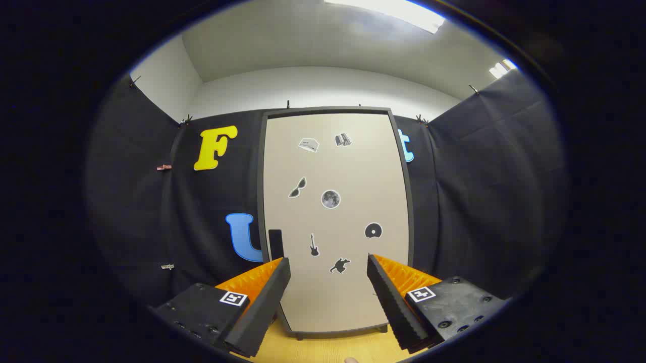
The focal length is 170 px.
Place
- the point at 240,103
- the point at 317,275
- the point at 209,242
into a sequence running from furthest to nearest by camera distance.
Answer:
the point at 240,103, the point at 209,242, the point at 317,275

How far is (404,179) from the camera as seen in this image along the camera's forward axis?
36.9cm

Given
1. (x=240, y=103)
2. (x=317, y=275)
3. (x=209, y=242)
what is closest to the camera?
(x=317, y=275)

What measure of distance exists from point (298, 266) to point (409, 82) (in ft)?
6.892

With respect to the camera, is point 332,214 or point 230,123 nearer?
point 332,214

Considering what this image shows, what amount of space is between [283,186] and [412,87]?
1.880 meters

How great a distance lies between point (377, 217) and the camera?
0.348 metres

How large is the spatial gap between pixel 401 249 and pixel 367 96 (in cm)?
133.3

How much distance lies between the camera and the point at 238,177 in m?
0.763

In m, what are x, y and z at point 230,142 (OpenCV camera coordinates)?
(-0.549, -0.296, 0.799)

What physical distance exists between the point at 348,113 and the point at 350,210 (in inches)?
11.61

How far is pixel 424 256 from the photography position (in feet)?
2.673

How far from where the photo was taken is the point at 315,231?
1.109ft

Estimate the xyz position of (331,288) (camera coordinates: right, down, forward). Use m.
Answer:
(0.011, 0.262, 0.313)

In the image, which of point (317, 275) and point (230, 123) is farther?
point (230, 123)

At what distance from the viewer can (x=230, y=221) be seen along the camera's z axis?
698 mm

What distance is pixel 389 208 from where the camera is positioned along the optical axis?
13.92 inches

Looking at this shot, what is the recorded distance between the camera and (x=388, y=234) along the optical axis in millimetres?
341

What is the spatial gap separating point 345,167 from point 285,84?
1183mm

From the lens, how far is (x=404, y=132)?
98.7cm

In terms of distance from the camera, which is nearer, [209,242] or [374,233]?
[374,233]

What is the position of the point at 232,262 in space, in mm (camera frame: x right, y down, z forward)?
(-474, 427, 649)

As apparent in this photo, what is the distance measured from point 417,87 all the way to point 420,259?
75.94 inches
